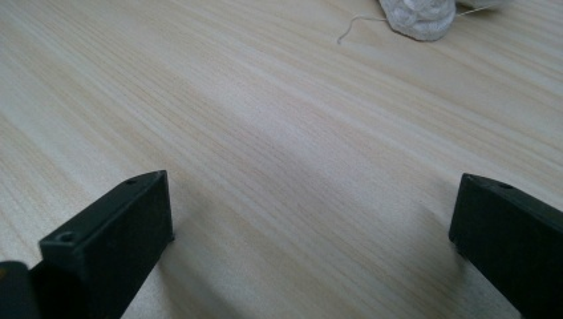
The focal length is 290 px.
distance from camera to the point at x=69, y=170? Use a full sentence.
The photo places the point at x=69, y=170 at a depth of 4.2 in.
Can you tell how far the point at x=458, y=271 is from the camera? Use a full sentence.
The point at x=458, y=271 is at a depth of 3.5 in.
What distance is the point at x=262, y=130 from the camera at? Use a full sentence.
In this image, the depth of the point at x=262, y=130 is roughly 4.5 in.
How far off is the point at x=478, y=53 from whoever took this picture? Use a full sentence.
The estimated depth of the point at x=478, y=53 from the camera is 5.3 in.
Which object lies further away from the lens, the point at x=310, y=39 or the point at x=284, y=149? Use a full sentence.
Out of the point at x=310, y=39 and the point at x=284, y=149, the one further from the camera is the point at x=310, y=39.
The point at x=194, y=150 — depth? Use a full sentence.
From where the picture was taken, the point at x=194, y=150 is about 4.3 in away.
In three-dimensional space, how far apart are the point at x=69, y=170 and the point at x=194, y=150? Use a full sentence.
As the crow flies, the point at x=69, y=170 to the point at x=194, y=150 is 1.8 in.
